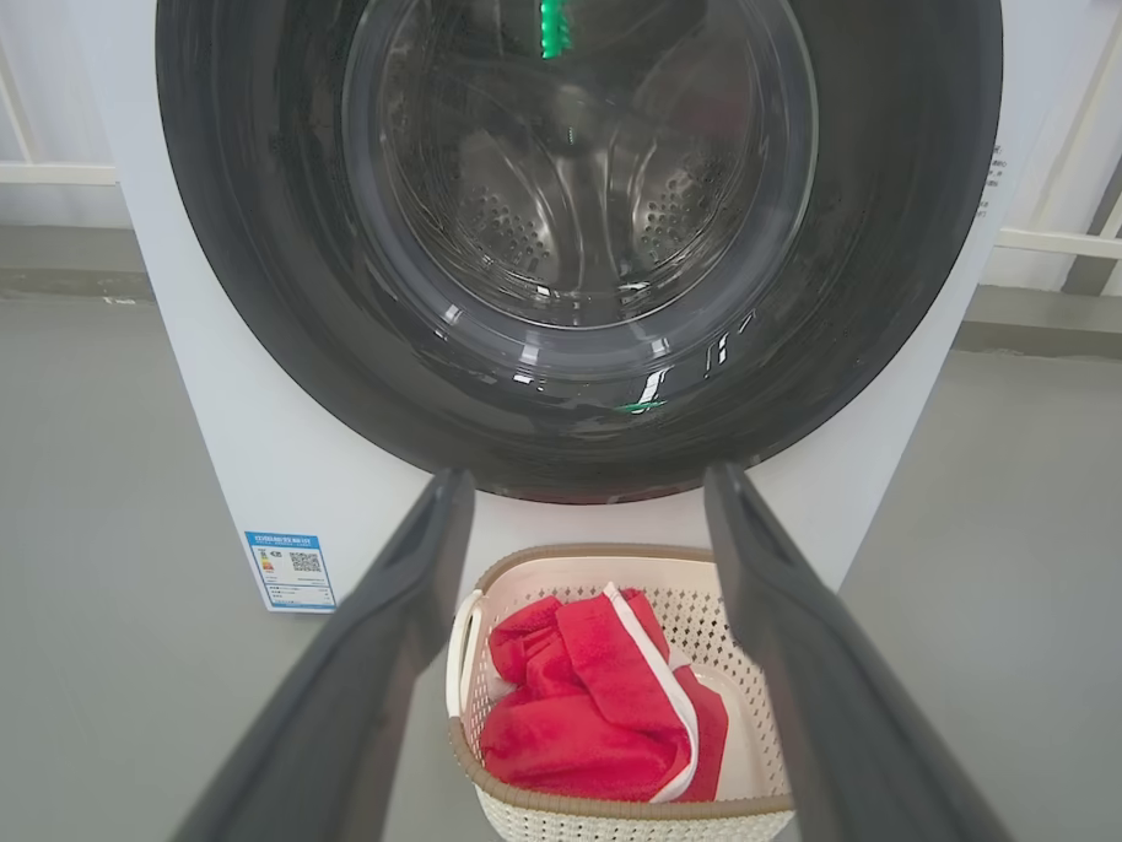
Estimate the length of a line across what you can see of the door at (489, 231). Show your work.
Actual size ≈ 49.3 cm
Edges: (195, 231), (967, 231)
Apparent size = 967 − 195 = 772 px
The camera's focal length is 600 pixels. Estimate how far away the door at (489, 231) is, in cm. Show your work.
Distance = focal length × actual size ÷ apparent size = 600 × 49.3 ÷ 772 = 38.3 cm
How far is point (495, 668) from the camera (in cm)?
53.0
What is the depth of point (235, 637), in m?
0.628
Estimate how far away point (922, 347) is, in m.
0.475
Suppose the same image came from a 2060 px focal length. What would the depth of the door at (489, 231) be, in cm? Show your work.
Distance = focal length × actual size ÷ apparent size = 2060 × 49.3 ÷ 772 = 131.6 cm
